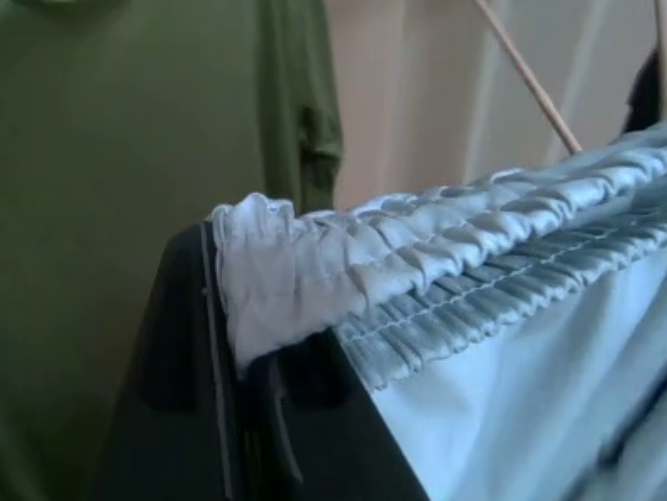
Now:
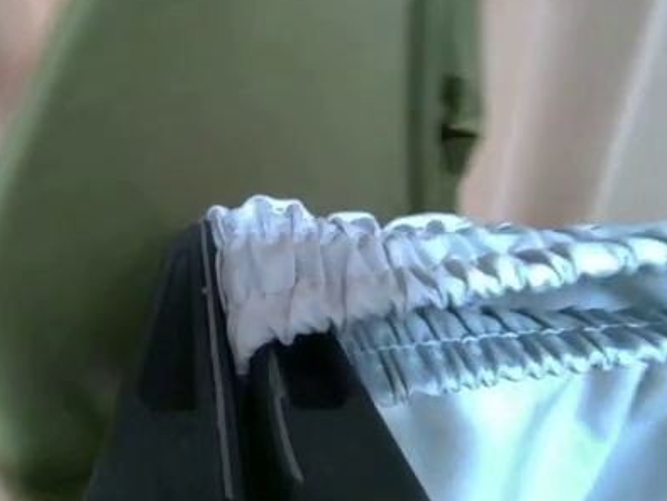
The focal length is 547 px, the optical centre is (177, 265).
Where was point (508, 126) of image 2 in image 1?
[382, 142]
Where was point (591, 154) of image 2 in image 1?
[454, 166]
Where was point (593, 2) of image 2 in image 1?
[441, 37]
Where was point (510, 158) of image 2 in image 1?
[386, 170]
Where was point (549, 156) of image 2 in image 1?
[419, 168]
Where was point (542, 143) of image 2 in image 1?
[412, 157]
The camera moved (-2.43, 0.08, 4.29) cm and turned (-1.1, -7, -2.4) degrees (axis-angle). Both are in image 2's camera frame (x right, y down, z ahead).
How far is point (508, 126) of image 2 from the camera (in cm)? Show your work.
Same point in image 1: (382, 142)
Lens distortion: too large to triangulate
Estimated depth ≈ 59.9 cm
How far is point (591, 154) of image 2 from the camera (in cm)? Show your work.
Same point in image 1: (454, 166)
Lens distortion: too large to triangulate
Estimated depth ≈ 62.0 cm
